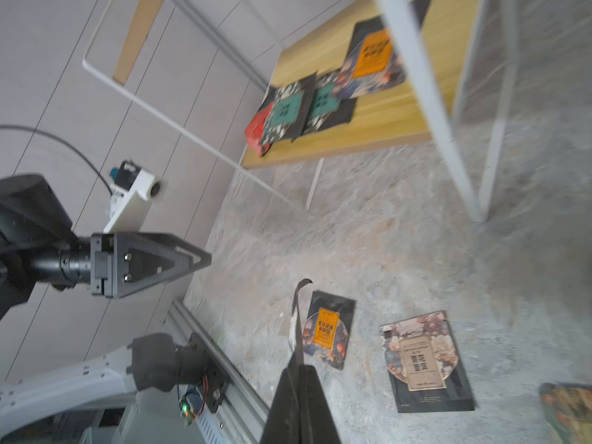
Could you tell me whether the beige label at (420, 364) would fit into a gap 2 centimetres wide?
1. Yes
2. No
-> 2
